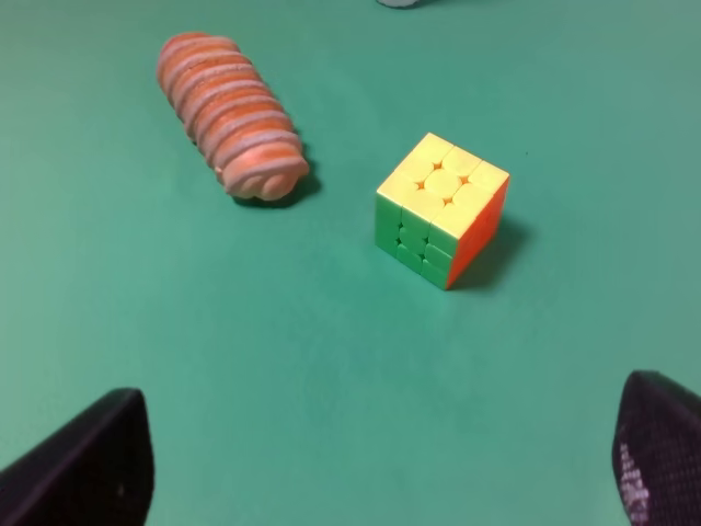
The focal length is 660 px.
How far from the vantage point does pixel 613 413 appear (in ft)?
1.060

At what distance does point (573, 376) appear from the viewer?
33.5cm

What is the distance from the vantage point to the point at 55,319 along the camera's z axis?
36.0 cm

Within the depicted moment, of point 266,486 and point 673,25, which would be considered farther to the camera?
point 673,25

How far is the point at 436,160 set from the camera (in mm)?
345

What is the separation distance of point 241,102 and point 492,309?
0.183m

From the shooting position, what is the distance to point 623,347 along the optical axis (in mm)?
344

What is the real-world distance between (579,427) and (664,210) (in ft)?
0.501

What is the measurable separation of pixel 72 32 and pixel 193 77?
0.145 m

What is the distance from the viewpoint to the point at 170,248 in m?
0.385

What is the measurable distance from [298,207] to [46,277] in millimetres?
146

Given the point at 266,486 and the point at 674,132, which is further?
the point at 674,132

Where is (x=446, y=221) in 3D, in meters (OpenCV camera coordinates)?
(0.048, -0.018, 0.327)

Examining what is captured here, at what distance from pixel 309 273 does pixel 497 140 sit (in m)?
0.152

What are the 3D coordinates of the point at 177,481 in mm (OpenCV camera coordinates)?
(-79, 102, 308)

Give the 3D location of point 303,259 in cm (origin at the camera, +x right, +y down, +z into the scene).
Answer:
(-2.6, 0.0, 38.0)

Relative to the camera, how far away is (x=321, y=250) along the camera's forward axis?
38.3cm

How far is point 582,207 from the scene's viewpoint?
0.397 m

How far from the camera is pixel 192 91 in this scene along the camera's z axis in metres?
0.397

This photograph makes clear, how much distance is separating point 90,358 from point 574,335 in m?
0.251

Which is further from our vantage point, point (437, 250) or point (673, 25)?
point (673, 25)
